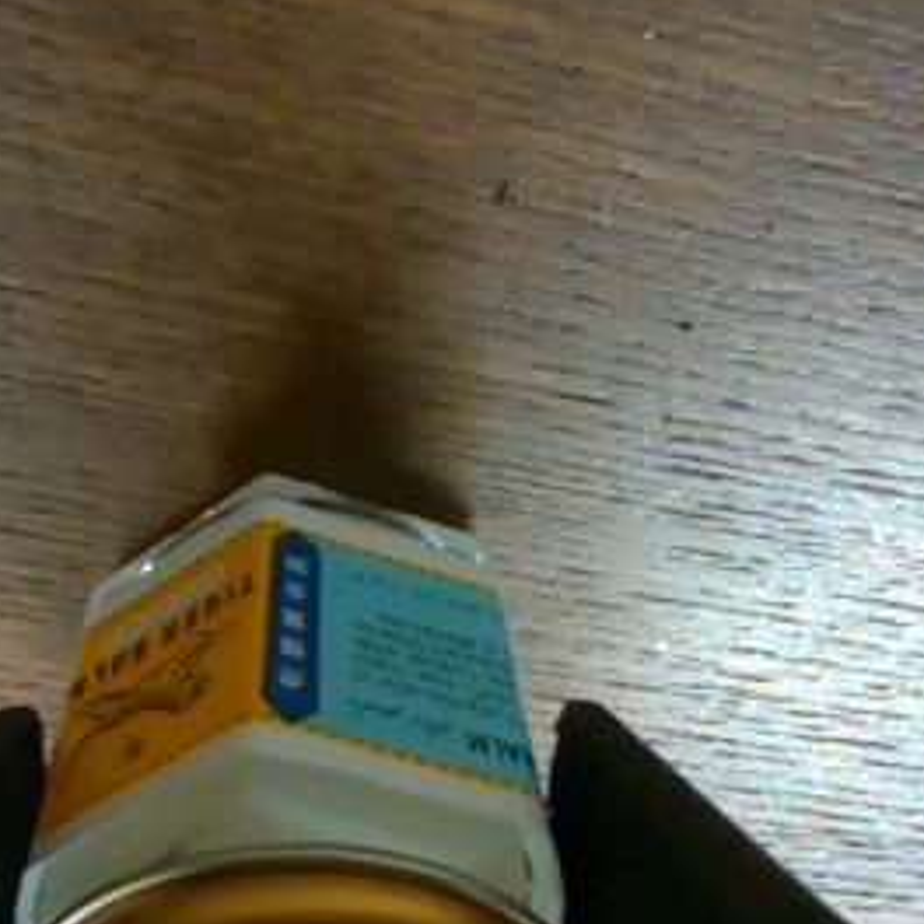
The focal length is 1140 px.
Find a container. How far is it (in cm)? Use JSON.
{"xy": [295, 831], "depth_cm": 7.0}
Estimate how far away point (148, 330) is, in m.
0.104
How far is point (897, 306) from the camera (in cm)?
10.2
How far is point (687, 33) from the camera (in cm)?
9.1
